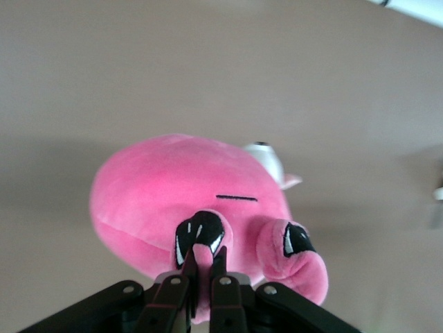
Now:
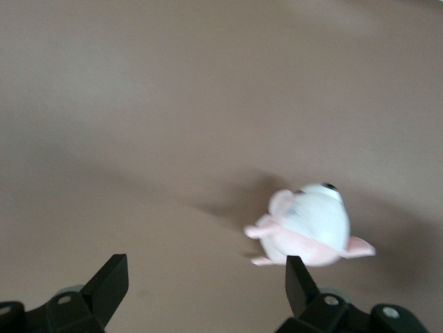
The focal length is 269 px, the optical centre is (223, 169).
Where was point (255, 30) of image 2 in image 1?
[168, 20]
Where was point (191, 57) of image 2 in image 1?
[116, 55]
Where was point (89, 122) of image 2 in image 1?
[32, 137]
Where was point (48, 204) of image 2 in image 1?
[15, 225]
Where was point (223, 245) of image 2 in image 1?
hidden
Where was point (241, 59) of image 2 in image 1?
[163, 49]
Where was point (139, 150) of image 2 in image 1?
[92, 151]
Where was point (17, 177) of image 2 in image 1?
out of view
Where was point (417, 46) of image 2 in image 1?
[296, 17]
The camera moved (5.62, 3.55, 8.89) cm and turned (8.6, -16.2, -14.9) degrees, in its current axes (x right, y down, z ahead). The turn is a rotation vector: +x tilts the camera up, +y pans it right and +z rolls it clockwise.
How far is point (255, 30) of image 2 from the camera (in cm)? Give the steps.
In image 1: (168, 20)
Lens distortion: small
Corrected for the turn = (168, 20) rotated by (-8.6, 16.2, 14.9) degrees = (278, 70)
Shift in y = 70 - 30 = 40 px
Pixels from centre = 70 - 169 = -99 px
Depth = (focal length * move down - pixels from centre * move ahead) / shift = (269 * 3.55 - (-99) * 8.89) / 40 = (954.95 - (-880.11)) / 40 = 1835.06 / 40 = 45.9 cm
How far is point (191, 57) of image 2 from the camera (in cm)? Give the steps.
In image 1: (116, 55)
Lens distortion: small
Corrected for the turn = (116, 55) rotated by (-8.6, 16.2, 14.9) degrees = (224, 93)
Shift in y = 93 - 57 = 36 px
Pixels from centre = 93 - 169 = -76 px
Depth = (focal length * move down - pixels from centre * move ahead) / shift = (269 * 3.55 - (-76) * 8.89) / 36 = (954.95 - (-675.64)) / 36 = 1630.59 / 36 = 45.3 cm
